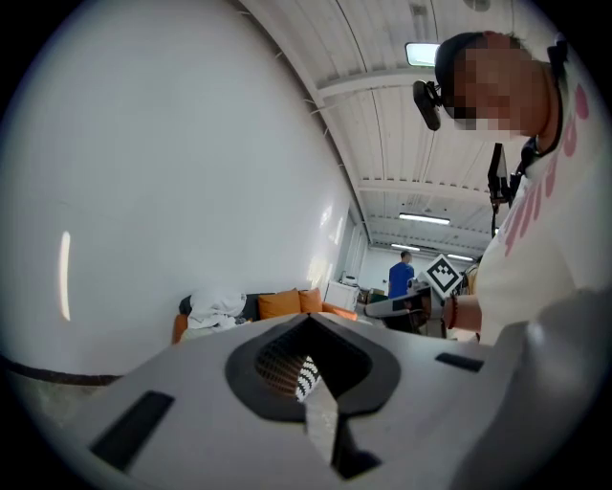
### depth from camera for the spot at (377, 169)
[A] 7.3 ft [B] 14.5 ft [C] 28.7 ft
[A] 7.3 ft

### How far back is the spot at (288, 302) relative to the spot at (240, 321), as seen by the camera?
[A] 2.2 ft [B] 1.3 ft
[B] 1.3 ft

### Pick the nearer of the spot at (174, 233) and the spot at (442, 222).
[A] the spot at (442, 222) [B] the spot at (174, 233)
[B] the spot at (174, 233)

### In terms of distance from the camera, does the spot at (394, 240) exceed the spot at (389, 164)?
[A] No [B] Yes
[B] Yes

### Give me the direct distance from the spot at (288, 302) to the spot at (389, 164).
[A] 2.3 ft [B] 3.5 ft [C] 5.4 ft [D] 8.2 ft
[D] 8.2 ft

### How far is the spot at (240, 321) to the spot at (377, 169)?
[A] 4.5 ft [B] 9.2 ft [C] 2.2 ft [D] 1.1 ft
[B] 9.2 ft

